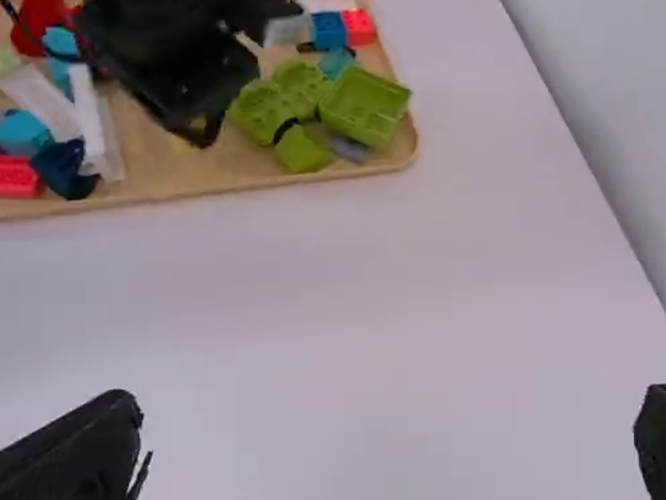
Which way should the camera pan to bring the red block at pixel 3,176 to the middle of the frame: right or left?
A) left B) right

A) left

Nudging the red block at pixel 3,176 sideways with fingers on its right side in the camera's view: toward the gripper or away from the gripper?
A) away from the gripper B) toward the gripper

A) away from the gripper

